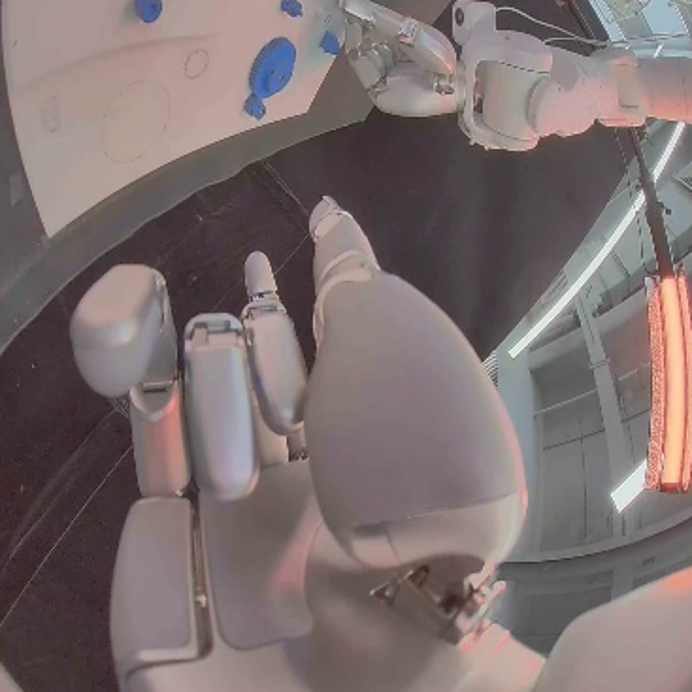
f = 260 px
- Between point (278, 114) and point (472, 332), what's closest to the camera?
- Point (278, 114).
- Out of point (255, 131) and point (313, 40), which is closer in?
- Point (313, 40).
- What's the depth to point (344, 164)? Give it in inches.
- 34.4in.
